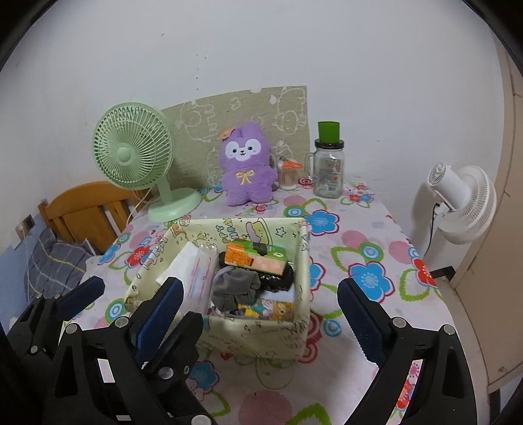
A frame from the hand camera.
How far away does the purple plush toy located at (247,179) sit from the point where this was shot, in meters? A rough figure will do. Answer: ~0.47 m
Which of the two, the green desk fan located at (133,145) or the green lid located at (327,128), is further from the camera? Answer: the green lid
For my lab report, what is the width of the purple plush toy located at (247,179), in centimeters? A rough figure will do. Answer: ~12 cm
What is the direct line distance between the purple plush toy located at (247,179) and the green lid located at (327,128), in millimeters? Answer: ~222 mm
